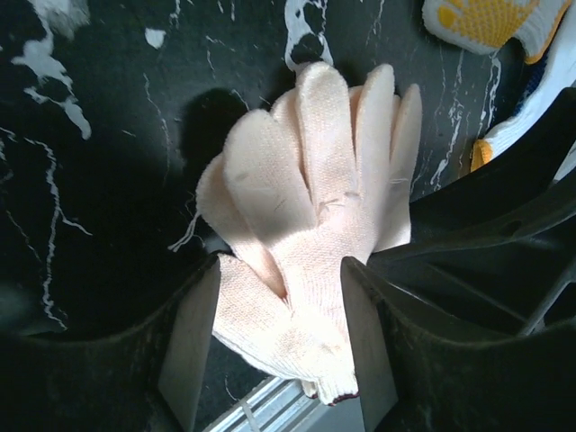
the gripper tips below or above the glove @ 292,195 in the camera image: below
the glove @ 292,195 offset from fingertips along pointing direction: 0.020 metres
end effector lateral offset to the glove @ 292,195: right 0.005 metres
